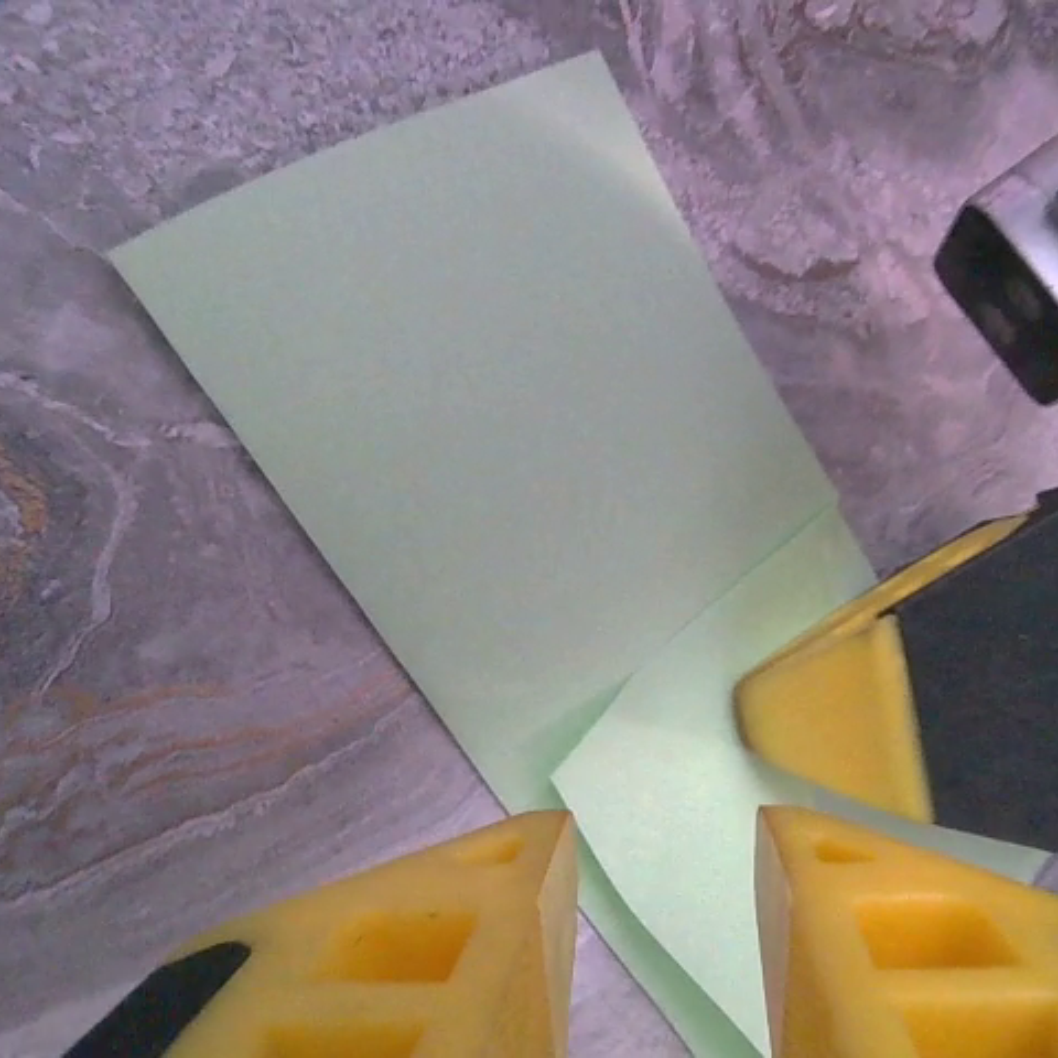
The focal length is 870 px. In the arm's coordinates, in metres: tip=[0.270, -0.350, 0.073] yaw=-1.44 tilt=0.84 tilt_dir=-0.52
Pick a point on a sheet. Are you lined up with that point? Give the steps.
Sheet: at (463, 397)
Where the gripper would land, going straight down: (465, 800)
Gap right in the picture ≈ -0.004 m
Gap up in the picture ≈ 0.066 m
Picture right, in the arm's axes = (cos(yaw), sin(yaw)) = (cos(-1.44), sin(-1.44)) = (0.130, -0.991)
Picture up, in the arm's axes = (-sin(yaw), cos(yaw)) = (0.991, 0.130)
Move = gap right × picture right + gap up × picture up = -0.004 × (0.130, -0.991) + 0.066 × (0.991, 0.130) = (0.065, 0.013) m
New position = tip + move = (0.270, -0.350) + (0.065, 0.013) = (0.335, -0.337) m
Length of the move = √(0.065² + 0.013²) = 0.066 m
Lined up (within 0.02 m)? 0.066 ≥ 0.02, so no
